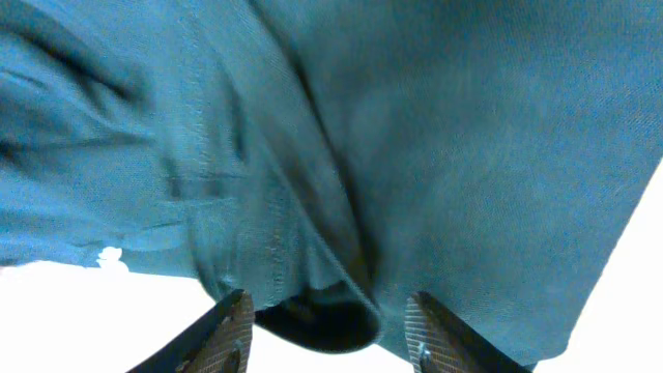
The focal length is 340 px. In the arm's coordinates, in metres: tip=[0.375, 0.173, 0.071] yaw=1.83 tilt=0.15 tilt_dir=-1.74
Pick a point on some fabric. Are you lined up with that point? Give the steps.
Fabric: at (339, 154)
Where the gripper would land: (345, 222)
Gap right in the image ≈ -0.004 m
Gap up in the image ≈ 0.028 m
Image right, in the arm's axes = (cos(yaw), sin(yaw)) = (cos(1.83), sin(1.83)) = (-0.256, 0.967)
Image up, in the arm's axes = (-sin(yaw), cos(yaw)) = (-0.967, -0.256)
Move = gap right × image right + gap up × image up = -0.004 × (-0.256, 0.967) + 0.028 × (-0.967, -0.256) = (-0.026, -0.011) m
Target = tip + move = (0.375, 0.173) + (-0.026, -0.011) = (0.349, 0.162) m
Length of the move = √((-0.026)² + (-0.011)²) = 0.028 m
Lined up (within 0.02 m)? 0.028 ≥ 0.02, so no
